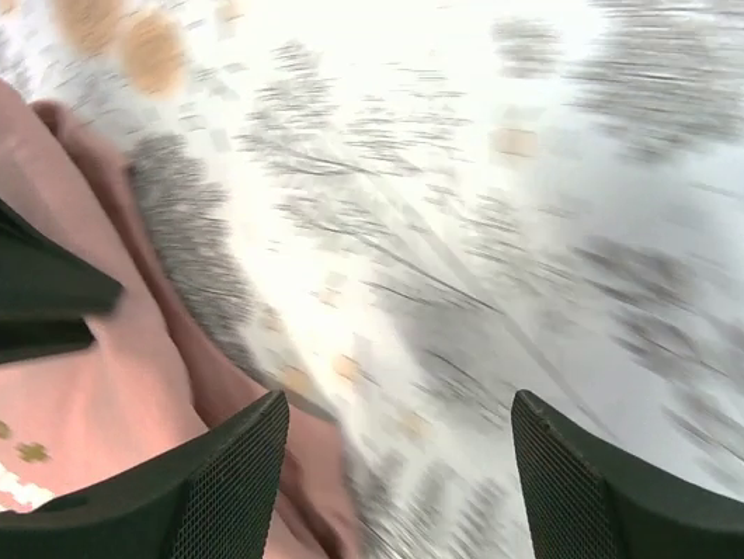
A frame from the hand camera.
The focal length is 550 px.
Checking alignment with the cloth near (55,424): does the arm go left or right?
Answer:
left
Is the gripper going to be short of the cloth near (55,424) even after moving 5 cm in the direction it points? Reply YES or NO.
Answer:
NO
